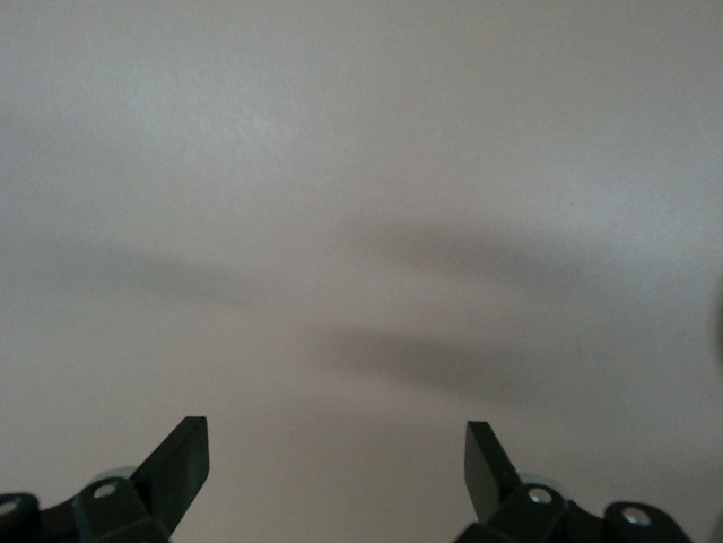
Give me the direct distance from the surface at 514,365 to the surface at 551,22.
about 24.9 cm
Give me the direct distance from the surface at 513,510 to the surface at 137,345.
about 32.1 cm
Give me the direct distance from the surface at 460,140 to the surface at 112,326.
about 29.7 cm
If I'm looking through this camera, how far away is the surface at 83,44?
about 29.7 cm
